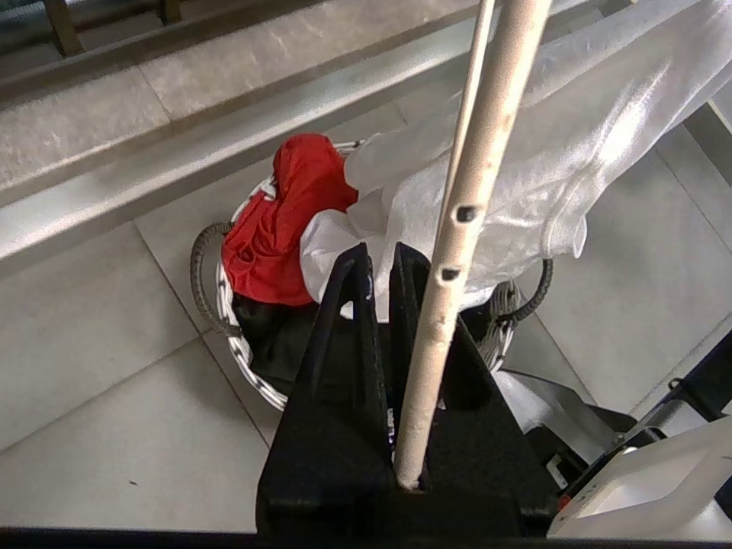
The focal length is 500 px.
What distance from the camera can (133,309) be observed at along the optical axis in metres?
0.813

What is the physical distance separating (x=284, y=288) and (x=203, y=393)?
365 mm

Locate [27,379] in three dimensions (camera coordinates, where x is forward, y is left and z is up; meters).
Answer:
(0.737, 0.528, -0.163)

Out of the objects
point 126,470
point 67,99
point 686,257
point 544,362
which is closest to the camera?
point 67,99

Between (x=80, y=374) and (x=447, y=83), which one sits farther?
(x=447, y=83)

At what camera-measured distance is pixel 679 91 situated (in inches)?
9.61

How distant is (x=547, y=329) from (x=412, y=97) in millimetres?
576

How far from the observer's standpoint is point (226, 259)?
546mm

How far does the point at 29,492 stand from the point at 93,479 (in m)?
0.088

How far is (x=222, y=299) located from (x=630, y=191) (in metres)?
1.077

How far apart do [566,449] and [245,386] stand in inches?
20.16

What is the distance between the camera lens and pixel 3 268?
727 mm

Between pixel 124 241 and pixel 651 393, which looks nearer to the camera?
pixel 124 241

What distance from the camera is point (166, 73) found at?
643 millimetres

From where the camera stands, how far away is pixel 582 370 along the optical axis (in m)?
1.078

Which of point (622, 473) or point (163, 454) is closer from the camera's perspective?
point (622, 473)

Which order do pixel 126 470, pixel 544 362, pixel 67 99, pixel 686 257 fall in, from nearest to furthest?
pixel 67 99 < pixel 126 470 < pixel 544 362 < pixel 686 257

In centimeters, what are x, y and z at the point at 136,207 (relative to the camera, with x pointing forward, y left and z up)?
(82.0, 39.0, 11.4)

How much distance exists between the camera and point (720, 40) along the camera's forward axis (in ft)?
0.792

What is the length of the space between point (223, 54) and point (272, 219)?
0.284m

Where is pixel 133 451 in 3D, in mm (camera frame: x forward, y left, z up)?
(763, 371, -280)

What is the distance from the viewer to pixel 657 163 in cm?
128.8

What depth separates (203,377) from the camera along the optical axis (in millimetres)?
827
